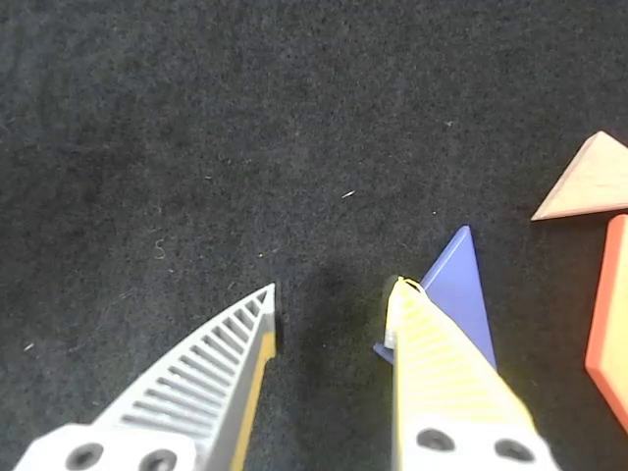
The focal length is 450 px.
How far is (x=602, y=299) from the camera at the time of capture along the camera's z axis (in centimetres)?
13.9

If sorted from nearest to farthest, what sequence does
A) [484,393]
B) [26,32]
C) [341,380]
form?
[484,393]
[341,380]
[26,32]

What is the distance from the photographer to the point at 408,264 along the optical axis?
0.144 metres

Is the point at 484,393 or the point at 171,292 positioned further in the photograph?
the point at 171,292

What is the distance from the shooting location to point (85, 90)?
15.6cm

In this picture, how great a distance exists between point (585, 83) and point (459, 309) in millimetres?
89

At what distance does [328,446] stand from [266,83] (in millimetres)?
120

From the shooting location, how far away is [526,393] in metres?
0.137

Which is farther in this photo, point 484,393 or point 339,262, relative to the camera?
point 339,262

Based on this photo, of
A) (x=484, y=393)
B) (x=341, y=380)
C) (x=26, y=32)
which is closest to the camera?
(x=484, y=393)

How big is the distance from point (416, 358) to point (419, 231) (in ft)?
0.181

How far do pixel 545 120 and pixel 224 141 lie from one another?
0.108 m

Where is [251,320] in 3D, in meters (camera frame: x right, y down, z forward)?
(-0.013, 0.022, 0.109)

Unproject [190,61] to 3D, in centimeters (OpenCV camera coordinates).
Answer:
(-3.9, -5.9, 15.7)

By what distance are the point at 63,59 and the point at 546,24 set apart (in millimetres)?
169

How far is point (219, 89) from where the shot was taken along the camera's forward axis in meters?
0.155

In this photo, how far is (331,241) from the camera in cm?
14.6

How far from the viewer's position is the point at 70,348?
144 mm

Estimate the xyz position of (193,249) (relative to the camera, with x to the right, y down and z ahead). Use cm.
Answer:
(-3.6, 0.7, 14.7)

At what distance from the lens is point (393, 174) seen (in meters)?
0.149

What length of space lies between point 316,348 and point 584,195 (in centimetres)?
9.6

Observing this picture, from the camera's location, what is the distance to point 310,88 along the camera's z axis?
15.4cm
